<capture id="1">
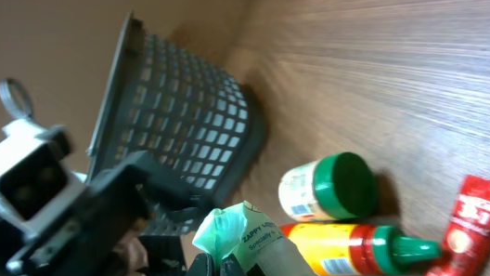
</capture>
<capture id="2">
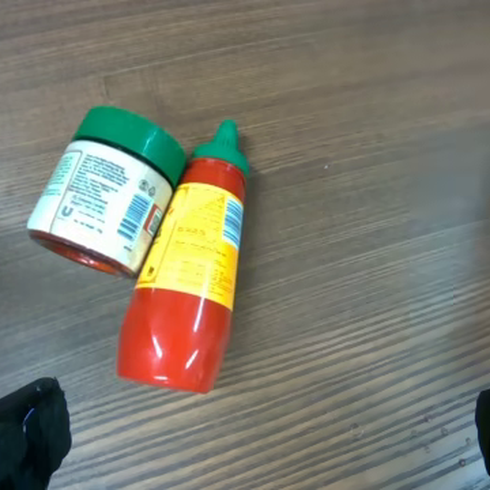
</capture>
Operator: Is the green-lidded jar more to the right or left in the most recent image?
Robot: left
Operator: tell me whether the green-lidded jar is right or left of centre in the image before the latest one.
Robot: right
